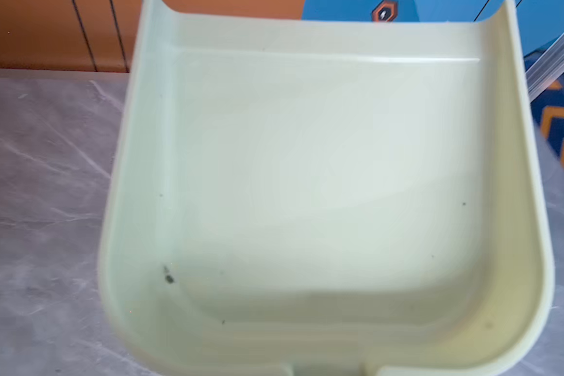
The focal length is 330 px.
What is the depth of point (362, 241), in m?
0.116
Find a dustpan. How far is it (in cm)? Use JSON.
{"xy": [324, 246], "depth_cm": 11.5}
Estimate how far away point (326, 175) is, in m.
0.119
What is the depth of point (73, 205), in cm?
35.1
